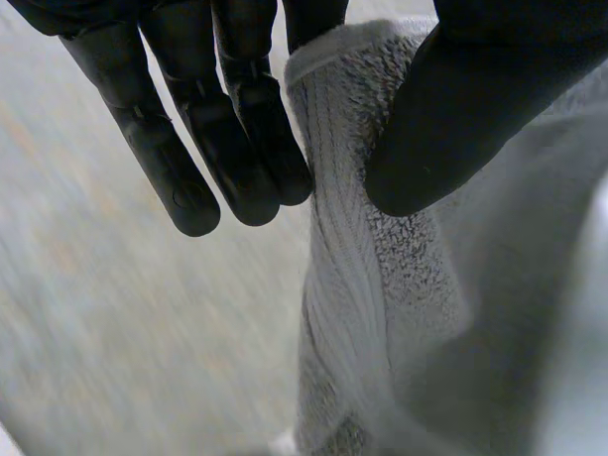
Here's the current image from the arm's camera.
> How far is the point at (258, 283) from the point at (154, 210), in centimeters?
About 17.8 cm.
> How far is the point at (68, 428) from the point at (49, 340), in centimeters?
About 11.7 cm.
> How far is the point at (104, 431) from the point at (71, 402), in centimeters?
About 5.7 cm.
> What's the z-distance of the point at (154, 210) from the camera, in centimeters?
Depth: 53.8 cm.
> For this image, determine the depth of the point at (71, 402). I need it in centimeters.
That's 49.8 cm.
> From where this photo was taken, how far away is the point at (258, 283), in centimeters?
It's roughly 56.9 cm from the lens.
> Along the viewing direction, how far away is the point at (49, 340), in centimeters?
Estimated at 49.7 cm.
